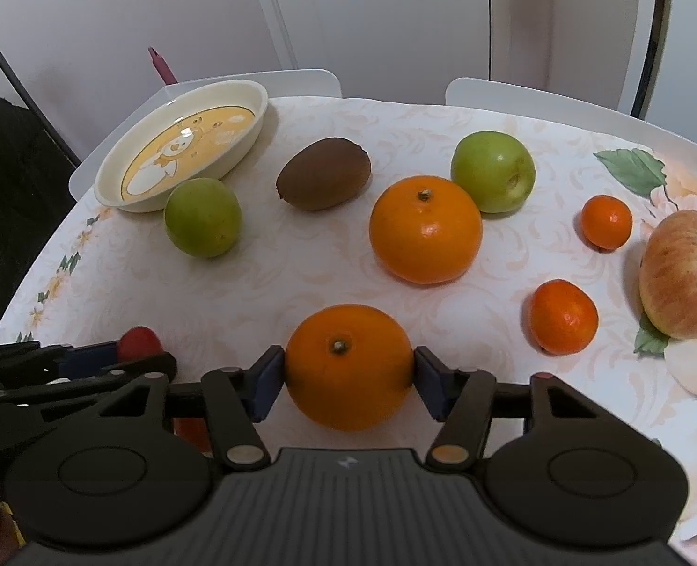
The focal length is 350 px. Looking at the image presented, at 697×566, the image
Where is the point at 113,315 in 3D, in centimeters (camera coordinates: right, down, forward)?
(-18.2, 2.6, 22.5)

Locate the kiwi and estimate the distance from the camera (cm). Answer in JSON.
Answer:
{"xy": [324, 174], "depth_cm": 21.6}

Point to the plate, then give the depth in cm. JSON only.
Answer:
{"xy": [108, 180], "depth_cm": 29.2}

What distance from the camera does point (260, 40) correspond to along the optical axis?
1.055 meters

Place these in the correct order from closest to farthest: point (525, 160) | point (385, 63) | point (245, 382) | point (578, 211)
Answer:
point (245, 382) < point (525, 160) < point (578, 211) < point (385, 63)

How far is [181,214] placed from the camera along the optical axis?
0.201 m

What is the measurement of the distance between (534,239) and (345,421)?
0.518 feet

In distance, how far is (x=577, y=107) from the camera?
0.214m

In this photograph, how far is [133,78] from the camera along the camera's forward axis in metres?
0.687

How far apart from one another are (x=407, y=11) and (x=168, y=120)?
0.937 metres

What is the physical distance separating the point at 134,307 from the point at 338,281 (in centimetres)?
15.6

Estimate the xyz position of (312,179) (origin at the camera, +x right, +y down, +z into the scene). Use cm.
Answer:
(-2.3, -6.6, 21.7)

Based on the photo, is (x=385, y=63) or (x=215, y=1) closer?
(x=215, y=1)

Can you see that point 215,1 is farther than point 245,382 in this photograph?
Yes

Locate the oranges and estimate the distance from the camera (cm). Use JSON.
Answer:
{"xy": [426, 229], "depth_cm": 16.1}

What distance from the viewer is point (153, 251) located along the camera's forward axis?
25.1cm

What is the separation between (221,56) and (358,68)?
50.5cm

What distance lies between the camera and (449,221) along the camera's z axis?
16.0 cm

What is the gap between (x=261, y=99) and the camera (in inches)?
11.55

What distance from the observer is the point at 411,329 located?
0.593ft
